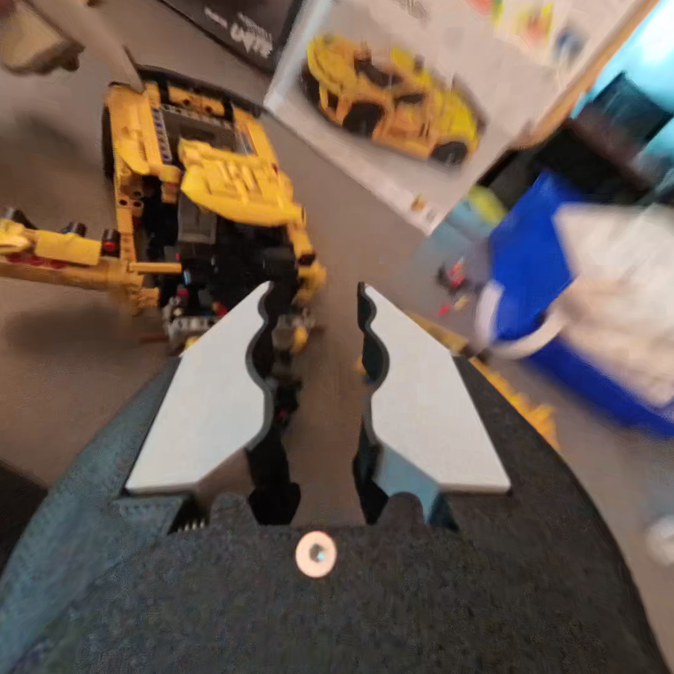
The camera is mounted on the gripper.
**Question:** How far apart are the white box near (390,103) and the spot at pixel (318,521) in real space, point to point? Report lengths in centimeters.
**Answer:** 41.9

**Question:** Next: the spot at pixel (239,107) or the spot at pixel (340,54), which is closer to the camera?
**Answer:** spot at pixel (239,107)

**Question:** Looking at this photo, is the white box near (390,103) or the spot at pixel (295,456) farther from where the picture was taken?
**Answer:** white box near (390,103)

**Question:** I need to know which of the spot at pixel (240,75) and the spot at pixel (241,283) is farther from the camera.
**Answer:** spot at pixel (240,75)

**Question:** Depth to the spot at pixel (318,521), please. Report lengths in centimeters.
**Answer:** 18.6

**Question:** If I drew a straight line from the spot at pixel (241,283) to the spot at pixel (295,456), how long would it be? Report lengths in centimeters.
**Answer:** 10.4

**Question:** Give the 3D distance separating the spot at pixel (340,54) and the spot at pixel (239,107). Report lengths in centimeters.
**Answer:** 18.0

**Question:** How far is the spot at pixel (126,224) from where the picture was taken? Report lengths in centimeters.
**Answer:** 18.0

